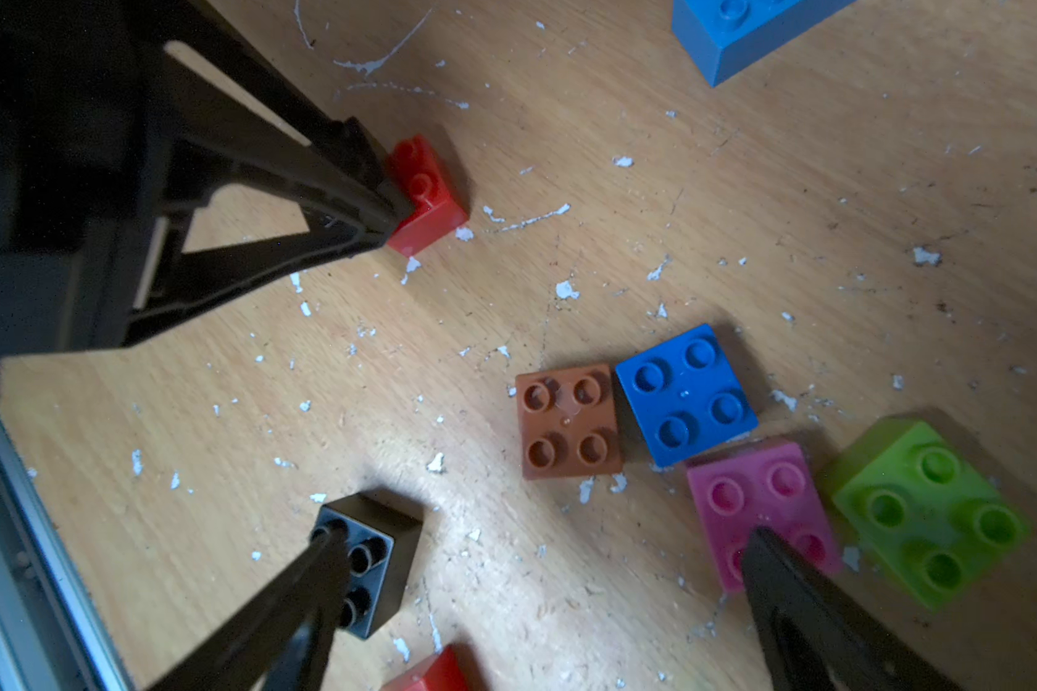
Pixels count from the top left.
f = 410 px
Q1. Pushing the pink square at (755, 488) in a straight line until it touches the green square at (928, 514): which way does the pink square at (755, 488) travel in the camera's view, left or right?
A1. right

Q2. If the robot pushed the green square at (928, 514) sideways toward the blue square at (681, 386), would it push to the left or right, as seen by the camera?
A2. left

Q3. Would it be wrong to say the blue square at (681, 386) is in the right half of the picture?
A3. no

